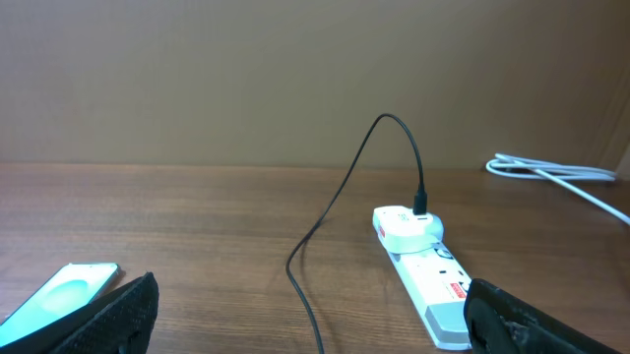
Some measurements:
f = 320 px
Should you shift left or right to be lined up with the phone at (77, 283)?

left

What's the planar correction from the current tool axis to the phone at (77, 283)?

25.5 cm left, 17.7 cm down

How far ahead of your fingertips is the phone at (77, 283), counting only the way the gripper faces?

19.0 cm

